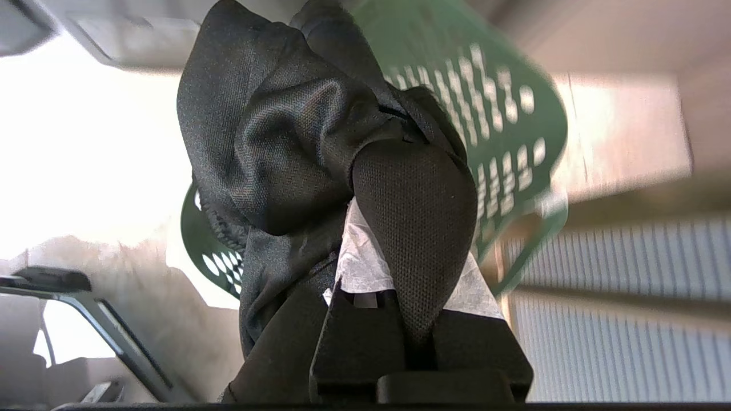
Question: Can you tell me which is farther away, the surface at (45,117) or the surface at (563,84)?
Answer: surface at (563,84)

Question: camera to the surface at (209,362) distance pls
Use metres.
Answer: 0.567

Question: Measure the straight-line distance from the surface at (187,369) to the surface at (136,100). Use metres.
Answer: 0.440

